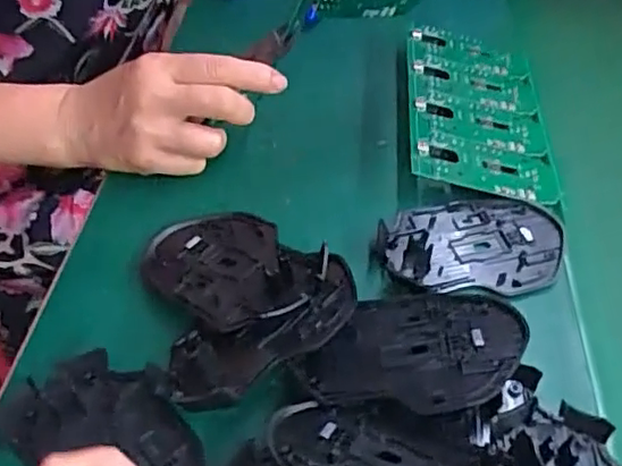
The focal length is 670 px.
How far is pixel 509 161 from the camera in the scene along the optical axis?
0.453 m

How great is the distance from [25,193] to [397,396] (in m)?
0.442

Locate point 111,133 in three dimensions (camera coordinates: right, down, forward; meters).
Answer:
(-0.131, -0.067, 0.438)

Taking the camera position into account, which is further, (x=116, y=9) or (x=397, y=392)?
(x=116, y=9)

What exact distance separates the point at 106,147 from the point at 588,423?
0.325m

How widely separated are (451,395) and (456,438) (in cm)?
2.1

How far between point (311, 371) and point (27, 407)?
0.454ft

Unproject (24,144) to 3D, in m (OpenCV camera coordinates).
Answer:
(-0.192, -0.060, 0.448)

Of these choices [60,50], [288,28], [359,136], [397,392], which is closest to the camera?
[397,392]

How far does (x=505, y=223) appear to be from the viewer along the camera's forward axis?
0.416 m

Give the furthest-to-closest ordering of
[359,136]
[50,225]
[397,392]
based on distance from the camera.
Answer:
[50,225]
[359,136]
[397,392]

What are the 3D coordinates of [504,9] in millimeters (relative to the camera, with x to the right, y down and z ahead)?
(206, -238, 691)

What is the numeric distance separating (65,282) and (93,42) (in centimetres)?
24.0

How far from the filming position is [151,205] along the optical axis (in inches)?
17.31

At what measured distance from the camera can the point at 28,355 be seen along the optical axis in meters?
0.346

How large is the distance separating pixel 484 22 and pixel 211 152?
38.8 centimetres

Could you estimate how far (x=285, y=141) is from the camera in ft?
1.558

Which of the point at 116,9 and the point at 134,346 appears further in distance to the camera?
the point at 116,9

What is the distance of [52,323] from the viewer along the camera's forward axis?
35.7 centimetres

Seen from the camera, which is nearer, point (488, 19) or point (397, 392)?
point (397, 392)

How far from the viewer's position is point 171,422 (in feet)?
1.084

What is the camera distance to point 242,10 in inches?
25.38

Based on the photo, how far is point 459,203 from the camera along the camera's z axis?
0.425 m
